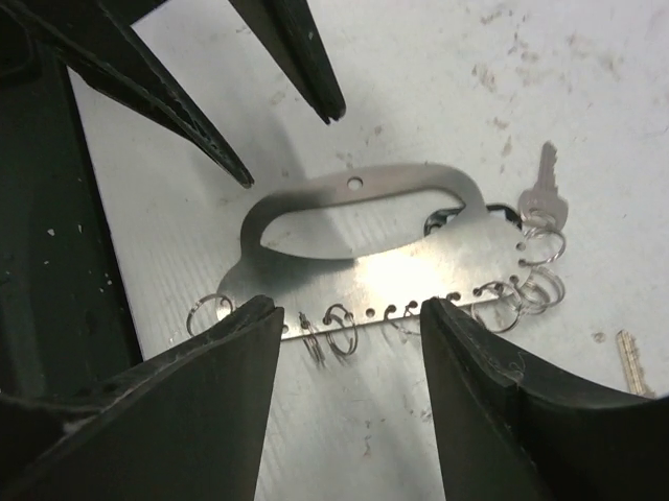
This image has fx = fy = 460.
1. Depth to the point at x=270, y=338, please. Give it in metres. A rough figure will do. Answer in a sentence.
Seen from the camera, the point at x=270, y=338 lies at a depth of 0.13 m.
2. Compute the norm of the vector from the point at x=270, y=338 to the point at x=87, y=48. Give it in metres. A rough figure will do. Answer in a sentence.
The segment joining the point at x=270, y=338 and the point at x=87, y=48 has a length of 0.09 m.
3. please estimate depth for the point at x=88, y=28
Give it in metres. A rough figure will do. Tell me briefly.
The point at x=88, y=28 sits 0.12 m from the camera.
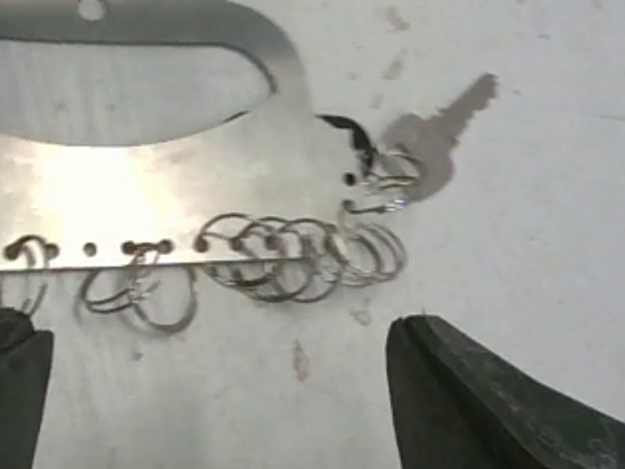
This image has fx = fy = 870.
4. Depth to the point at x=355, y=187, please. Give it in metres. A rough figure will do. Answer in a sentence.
Seen from the camera, the point at x=355, y=187 lies at a depth of 0.26 m.
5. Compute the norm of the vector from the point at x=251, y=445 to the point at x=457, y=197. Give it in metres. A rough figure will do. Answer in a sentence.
The segment joining the point at x=251, y=445 and the point at x=457, y=197 has a length of 0.10 m.
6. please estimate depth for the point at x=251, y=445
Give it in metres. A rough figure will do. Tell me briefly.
The point at x=251, y=445 sits 0.23 m from the camera.
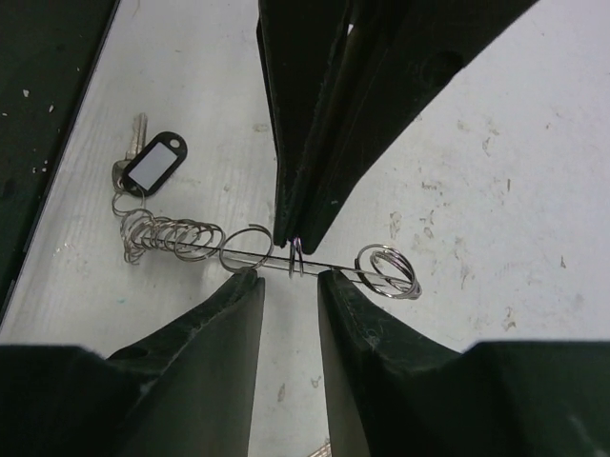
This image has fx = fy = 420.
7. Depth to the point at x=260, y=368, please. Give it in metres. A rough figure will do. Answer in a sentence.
Seen from the camera, the point at x=260, y=368 lies at a depth of 0.25 m.
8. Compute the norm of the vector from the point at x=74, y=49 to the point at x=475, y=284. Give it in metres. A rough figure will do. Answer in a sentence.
The segment joining the point at x=74, y=49 and the point at x=475, y=284 has a length of 0.33 m.
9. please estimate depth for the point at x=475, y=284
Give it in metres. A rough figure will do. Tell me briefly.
The point at x=475, y=284 sits 0.34 m from the camera.
